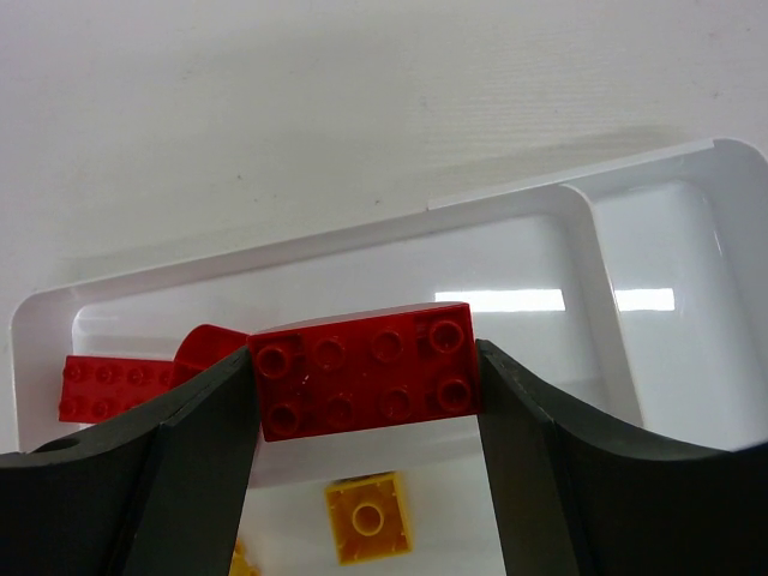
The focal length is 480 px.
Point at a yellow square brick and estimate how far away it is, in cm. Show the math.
Location: (366, 507)
Edge pixels: (332, 525), (407, 510)
Size in the image = sqrt((407 - 332)^2 + (525 - 510)^2) = 76 px
Actual size ≈ 3.3 cm
Depth = focal length * actual size / size in the image = 480 * 3.3 / 76 = 20.8 cm
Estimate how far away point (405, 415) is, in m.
0.13
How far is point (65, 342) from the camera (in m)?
0.24
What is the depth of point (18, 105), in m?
0.27
